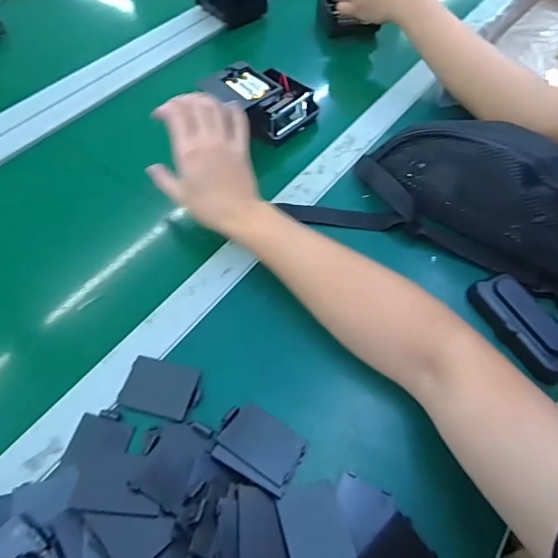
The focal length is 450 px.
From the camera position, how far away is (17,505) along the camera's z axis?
0.324m

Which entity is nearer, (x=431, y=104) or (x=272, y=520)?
(x=272, y=520)

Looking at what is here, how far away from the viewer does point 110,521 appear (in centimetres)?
31.1

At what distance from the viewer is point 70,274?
2.612ft

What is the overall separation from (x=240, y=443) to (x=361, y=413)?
0.108 m

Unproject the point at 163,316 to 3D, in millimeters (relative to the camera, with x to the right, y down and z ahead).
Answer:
(-110, 35, 433)

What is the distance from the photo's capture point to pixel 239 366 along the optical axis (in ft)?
1.321

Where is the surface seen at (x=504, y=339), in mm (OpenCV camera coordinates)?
(208, 55, 423)

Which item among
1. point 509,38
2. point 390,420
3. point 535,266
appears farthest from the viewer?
point 509,38

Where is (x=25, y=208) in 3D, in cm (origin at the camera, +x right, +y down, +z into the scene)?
(-37.2, -10.4, 66.0)

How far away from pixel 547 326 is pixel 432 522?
20.0cm

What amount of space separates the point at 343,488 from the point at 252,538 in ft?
0.260

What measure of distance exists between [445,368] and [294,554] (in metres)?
0.166

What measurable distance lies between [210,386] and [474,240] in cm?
30.0

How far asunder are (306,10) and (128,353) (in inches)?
26.27

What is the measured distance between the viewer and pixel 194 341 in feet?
1.359

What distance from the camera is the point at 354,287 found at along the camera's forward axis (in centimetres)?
38.4

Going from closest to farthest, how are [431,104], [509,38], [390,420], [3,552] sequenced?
[3,552]
[390,420]
[431,104]
[509,38]

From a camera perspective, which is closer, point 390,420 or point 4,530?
point 4,530

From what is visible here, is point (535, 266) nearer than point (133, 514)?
No

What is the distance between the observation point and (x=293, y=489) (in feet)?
1.135

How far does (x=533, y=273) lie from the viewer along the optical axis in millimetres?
451

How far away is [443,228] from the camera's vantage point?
0.484 m
